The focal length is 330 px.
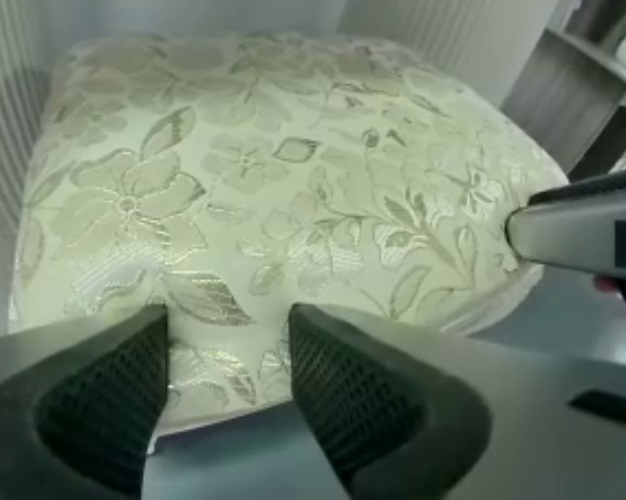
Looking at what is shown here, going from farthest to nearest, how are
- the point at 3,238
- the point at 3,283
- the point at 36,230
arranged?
the point at 3,283 → the point at 3,238 → the point at 36,230

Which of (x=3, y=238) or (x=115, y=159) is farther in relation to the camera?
(x=3, y=238)

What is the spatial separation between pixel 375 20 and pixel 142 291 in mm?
414

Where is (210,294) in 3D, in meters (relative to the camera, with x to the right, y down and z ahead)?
(-0.035, 0.017, 0.116)

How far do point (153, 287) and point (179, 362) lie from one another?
30 mm

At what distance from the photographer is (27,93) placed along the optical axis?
200 millimetres

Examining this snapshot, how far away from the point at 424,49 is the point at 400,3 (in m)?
0.06

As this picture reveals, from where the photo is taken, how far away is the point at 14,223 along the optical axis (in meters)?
0.25

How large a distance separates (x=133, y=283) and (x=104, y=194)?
0.04 m

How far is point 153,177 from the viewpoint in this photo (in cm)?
12.3

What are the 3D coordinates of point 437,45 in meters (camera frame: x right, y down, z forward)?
(0.159, -0.228, 0.343)

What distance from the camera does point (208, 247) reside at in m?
0.13

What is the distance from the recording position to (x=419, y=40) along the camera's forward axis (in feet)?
1.14

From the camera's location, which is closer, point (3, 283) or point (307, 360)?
point (307, 360)

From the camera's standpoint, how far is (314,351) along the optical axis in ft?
0.39

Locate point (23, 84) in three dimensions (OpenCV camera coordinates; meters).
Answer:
(-0.246, -0.128, 0.189)

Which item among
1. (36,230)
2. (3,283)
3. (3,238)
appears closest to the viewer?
(36,230)

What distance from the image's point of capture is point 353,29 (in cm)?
39.2

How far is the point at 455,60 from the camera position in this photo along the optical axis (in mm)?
356

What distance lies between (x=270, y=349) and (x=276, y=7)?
0.70 meters

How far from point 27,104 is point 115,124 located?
19.4 centimetres

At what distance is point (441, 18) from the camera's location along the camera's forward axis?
1.041ft

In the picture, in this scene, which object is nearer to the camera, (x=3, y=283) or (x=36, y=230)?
(x=36, y=230)
